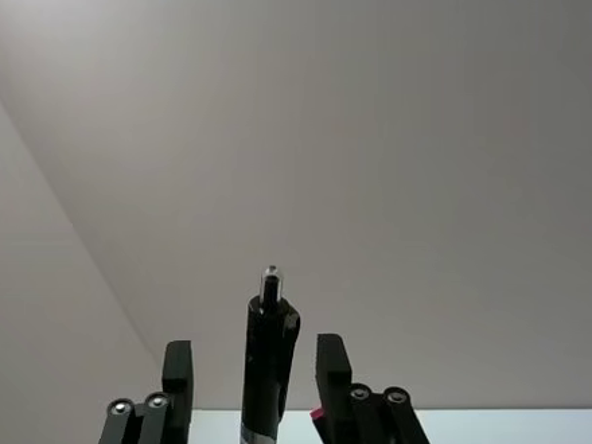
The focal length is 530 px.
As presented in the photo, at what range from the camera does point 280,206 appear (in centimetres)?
58.8

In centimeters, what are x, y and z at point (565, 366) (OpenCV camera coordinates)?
(21.8, 11.8, 45.9)

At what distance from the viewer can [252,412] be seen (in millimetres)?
157

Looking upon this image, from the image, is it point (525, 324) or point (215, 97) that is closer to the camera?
point (525, 324)

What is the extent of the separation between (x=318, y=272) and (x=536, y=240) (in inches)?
9.39

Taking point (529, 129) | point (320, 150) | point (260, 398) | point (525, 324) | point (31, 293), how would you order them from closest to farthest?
point (260, 398), point (529, 129), point (525, 324), point (320, 150), point (31, 293)

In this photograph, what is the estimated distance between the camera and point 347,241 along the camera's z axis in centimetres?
54.9

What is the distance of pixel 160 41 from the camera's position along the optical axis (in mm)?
589

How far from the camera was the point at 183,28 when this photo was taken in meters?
0.558

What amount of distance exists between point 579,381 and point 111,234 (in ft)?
2.301

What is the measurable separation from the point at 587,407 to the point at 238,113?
16.30 inches

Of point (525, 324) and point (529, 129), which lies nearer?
point (529, 129)

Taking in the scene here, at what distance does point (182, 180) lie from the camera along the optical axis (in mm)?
682

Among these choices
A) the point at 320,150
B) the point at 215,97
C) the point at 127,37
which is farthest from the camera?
the point at 127,37

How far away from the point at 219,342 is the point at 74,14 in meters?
0.510

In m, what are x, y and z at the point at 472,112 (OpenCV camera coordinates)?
(0.131, -0.083, 0.409)

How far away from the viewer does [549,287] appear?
435 mm

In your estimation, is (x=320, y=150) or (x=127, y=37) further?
(x=127, y=37)

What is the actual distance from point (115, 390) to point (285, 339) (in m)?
0.887

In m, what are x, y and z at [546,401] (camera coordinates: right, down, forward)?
(0.215, 0.155, 0.486)

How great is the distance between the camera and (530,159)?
0.400 m

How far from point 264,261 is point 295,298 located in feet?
0.187

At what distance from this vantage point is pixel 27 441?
81.8 cm
